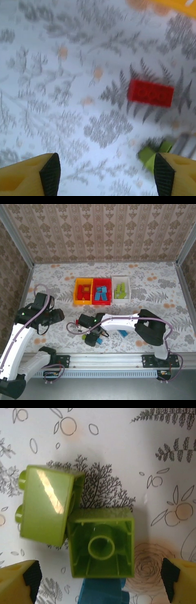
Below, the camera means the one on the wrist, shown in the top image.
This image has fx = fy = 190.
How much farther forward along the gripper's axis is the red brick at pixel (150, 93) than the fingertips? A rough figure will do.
approx. 7in

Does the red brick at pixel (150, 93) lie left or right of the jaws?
right

